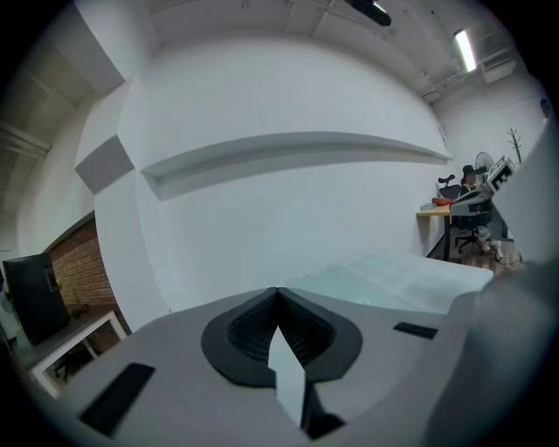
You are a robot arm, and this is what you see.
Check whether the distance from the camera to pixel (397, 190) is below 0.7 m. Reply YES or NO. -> NO
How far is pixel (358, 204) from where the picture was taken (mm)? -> 893 mm
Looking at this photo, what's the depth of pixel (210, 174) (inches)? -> 26.9 in
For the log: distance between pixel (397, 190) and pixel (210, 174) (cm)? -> 159.1 cm
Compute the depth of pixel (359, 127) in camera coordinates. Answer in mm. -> 723 mm
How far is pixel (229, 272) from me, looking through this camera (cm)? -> 72.2 cm
